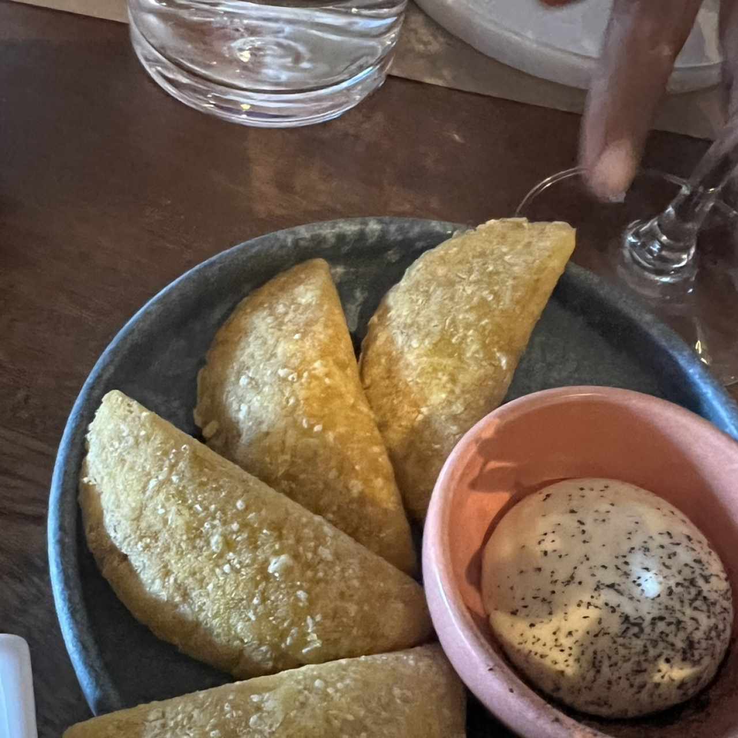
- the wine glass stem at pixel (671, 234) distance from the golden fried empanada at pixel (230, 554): 23.0 centimetres
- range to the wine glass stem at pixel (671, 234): 46.0 centimetres
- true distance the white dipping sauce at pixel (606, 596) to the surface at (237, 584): 9.1 centimetres
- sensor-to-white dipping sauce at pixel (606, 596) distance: 31.1 centimetres
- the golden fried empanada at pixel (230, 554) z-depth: 30.8 centimetres
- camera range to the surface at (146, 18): 46.7 centimetres
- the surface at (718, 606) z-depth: 31.5 centimetres
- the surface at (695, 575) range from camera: 31.6 centimetres
